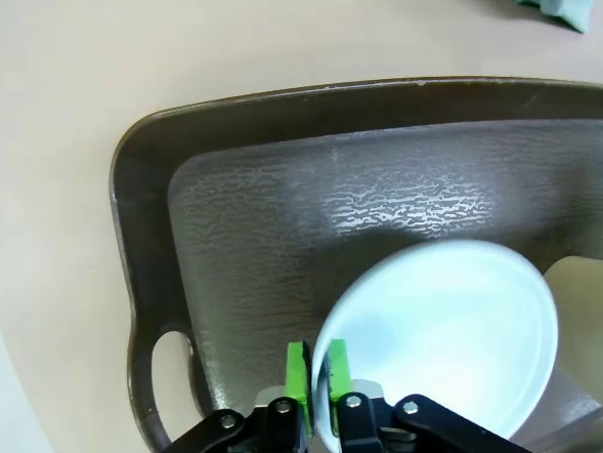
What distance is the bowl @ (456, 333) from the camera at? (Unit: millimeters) About 153 mm from the camera.
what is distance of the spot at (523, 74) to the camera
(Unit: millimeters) The depth is 182 mm.
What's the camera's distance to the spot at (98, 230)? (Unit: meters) It's about 0.159 m away.
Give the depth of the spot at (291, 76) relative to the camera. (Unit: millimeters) Around 162 mm.
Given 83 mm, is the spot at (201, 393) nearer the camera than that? no
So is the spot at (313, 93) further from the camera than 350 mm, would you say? no
